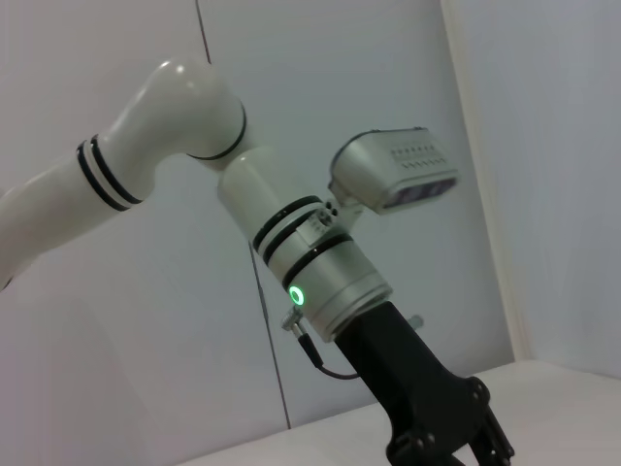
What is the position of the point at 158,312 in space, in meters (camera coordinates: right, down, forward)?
(-0.208, 0.102, 0.774)

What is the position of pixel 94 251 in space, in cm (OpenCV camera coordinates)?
(-28.1, 2.2, 74.7)

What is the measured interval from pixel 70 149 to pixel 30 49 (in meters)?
0.13

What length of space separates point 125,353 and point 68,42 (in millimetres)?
396

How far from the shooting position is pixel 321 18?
32.81 inches

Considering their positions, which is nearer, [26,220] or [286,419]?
[26,220]

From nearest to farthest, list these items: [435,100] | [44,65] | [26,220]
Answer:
[26,220], [44,65], [435,100]

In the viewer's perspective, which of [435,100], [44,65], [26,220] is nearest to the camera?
[26,220]

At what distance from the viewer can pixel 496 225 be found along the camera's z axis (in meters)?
0.91

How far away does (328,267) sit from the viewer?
1.268ft

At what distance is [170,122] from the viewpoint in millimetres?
382

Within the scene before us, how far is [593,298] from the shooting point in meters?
0.78

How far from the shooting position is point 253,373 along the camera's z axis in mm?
819

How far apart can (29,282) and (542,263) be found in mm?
685

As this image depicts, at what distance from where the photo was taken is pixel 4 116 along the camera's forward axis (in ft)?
2.33

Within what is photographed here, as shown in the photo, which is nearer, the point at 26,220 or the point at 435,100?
the point at 26,220

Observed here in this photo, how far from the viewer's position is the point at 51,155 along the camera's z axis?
728mm

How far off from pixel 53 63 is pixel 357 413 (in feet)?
1.98

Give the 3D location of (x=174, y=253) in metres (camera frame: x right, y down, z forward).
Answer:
(-0.189, 0.026, 0.778)

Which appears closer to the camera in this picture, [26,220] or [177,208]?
[26,220]

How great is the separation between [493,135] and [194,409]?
1.872 ft

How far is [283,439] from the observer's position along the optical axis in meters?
0.77

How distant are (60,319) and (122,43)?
356mm
